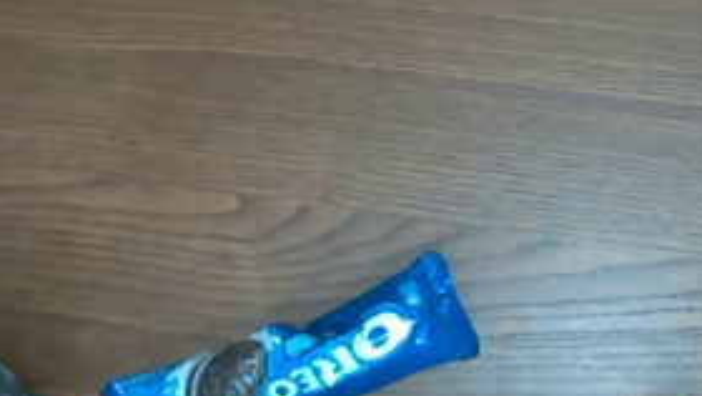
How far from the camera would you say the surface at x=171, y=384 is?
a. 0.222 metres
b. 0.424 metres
b
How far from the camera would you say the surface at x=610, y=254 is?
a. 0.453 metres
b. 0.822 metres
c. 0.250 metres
a
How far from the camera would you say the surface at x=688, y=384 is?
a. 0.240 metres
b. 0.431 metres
b
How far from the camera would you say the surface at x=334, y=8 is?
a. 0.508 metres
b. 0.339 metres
a
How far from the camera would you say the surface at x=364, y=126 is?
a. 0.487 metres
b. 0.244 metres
a
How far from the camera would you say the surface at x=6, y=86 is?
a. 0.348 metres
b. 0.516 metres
b
